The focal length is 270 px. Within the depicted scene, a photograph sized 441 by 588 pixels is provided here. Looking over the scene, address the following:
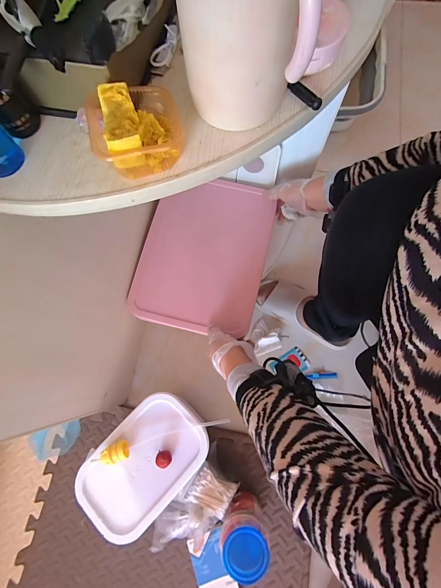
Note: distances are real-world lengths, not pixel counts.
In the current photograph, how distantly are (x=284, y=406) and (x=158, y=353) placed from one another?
0.463m

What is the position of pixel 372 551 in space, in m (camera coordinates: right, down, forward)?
(0.097, 0.163, 0.171)

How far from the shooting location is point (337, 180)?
474 millimetres

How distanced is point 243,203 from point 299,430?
506mm

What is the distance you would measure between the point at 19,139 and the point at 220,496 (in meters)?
0.625

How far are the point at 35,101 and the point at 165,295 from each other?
15.16 inches

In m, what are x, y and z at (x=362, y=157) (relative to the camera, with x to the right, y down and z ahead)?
(0.480, -0.461, 0.913)

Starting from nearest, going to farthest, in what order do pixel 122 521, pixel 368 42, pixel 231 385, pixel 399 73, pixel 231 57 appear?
pixel 231 57 → pixel 368 42 → pixel 231 385 → pixel 122 521 → pixel 399 73

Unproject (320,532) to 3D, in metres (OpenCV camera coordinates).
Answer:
(0.078, 0.187, 0.211)

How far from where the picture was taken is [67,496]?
0.614m

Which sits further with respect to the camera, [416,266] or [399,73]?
[399,73]

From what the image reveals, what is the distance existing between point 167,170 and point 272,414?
27.8 centimetres

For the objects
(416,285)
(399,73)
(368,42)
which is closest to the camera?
(416,285)

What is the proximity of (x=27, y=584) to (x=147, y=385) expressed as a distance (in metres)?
0.459

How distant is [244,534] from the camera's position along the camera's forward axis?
482mm

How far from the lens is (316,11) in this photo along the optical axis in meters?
0.140

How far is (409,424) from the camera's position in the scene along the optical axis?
0.621ft

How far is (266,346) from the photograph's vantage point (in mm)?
693

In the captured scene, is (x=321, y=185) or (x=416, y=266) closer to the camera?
(x=416, y=266)

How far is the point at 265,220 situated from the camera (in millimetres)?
649

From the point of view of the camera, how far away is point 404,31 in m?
1.024

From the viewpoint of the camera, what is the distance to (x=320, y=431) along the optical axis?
0.920ft

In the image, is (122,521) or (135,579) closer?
(122,521)
